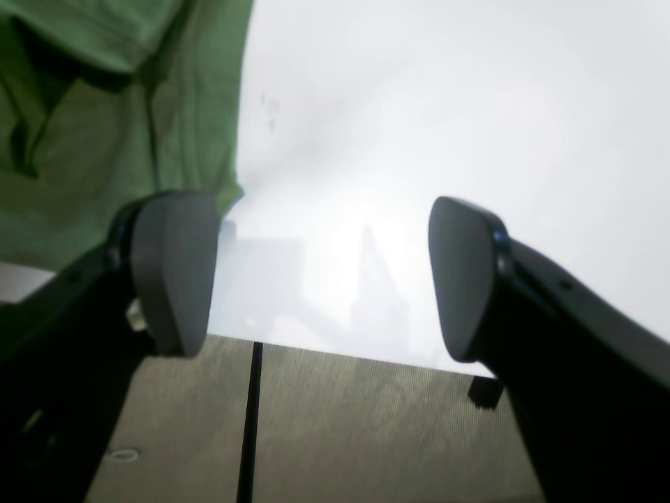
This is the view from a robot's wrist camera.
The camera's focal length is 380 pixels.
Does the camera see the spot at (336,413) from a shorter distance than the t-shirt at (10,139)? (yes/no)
No.
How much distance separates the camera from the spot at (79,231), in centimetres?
Around 16.7 cm.
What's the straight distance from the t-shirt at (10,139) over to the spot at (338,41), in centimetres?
Just about 15.7 cm.
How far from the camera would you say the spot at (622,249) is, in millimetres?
The depth is 242 mm.
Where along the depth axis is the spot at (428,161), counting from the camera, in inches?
Somewhere near 8.2 in.
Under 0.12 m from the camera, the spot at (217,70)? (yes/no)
No.
